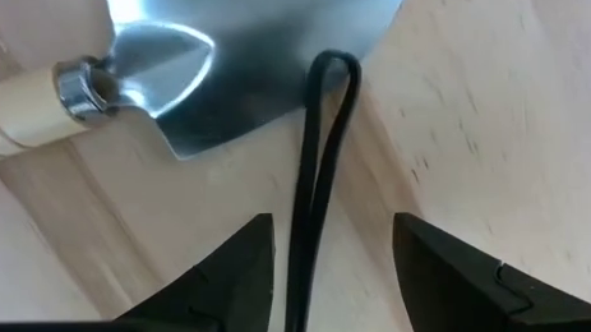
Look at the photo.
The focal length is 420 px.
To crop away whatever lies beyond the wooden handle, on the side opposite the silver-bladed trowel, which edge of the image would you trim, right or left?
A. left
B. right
A. left
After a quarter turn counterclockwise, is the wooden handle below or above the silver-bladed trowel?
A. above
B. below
B. below
